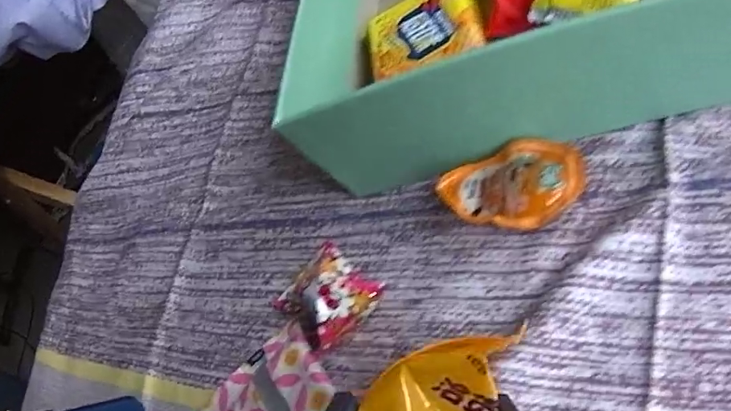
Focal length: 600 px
Please report the distance between the lens and the orange packet at pixel (x=529, y=181). (in cm) Answer in JSON.
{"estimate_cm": 19.4}
Verify: width of the orange packet at pixel (x=529, y=181) > 3 cm? Answer in JSON.
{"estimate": true}
What's the camera's distance to the green box at pixel (x=700, y=47), in cm? Answer in JSON.
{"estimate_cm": 16.3}
